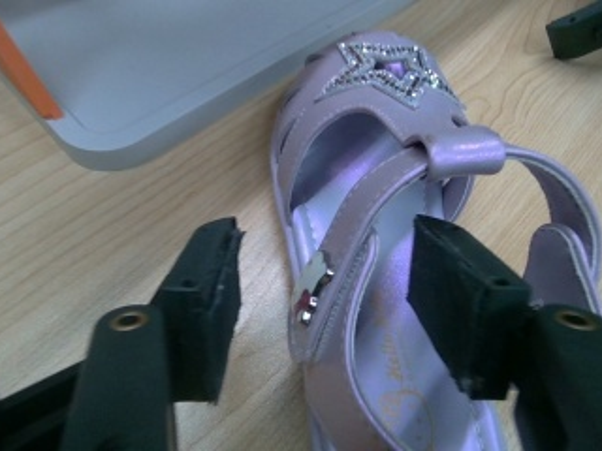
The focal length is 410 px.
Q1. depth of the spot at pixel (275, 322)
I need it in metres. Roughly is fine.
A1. ~0.14 metres

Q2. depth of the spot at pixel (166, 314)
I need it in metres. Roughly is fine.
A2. ~0.07 metres

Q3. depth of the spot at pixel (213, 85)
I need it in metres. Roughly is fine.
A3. ~0.17 metres

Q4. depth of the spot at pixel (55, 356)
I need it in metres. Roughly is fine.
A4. ~0.12 metres

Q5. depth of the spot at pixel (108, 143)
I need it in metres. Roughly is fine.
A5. ~0.15 metres

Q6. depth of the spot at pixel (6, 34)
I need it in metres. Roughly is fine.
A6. ~0.14 metres

